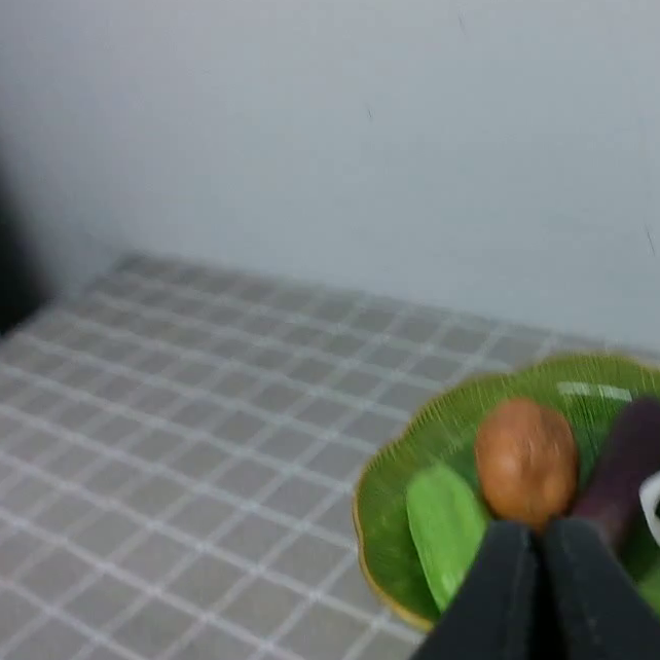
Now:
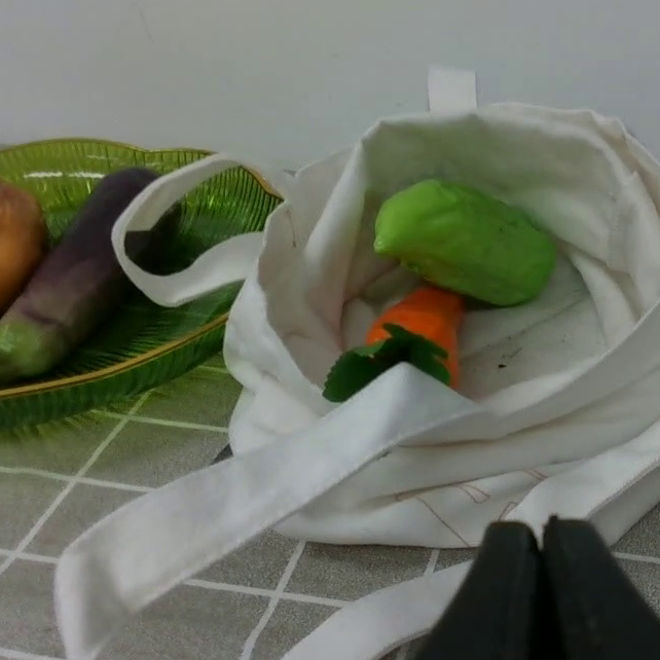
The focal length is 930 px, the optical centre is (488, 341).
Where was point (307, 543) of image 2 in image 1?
out of view
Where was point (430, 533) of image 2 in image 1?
out of view
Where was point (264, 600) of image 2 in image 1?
out of view
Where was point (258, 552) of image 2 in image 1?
out of view
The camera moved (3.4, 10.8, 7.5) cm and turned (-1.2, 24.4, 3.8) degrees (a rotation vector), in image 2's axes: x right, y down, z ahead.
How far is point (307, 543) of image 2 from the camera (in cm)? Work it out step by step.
Same point in image 1: out of view, so can't triangulate
Depth ≈ 33.5 cm
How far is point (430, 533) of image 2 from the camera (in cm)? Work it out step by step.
Same point in image 1: out of view, so can't triangulate
Depth ≈ 31.2 cm
